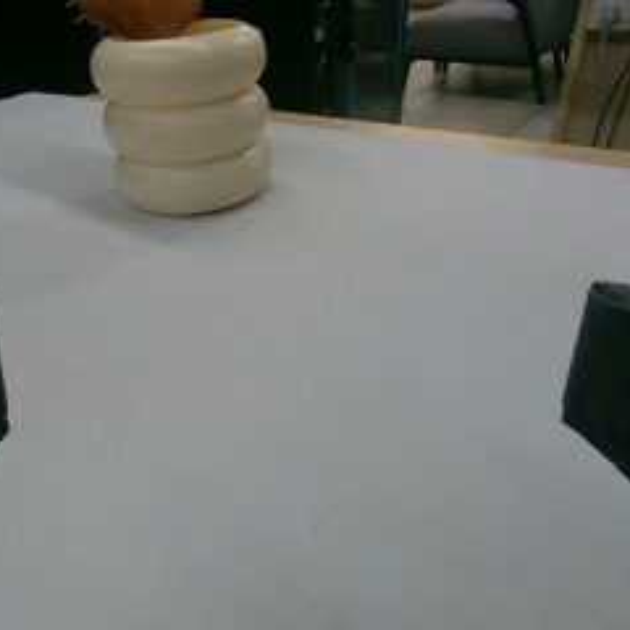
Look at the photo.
Measured across, the cup comes to 10 centimeters.
The cup has a depth from the camera of 32 centimeters.
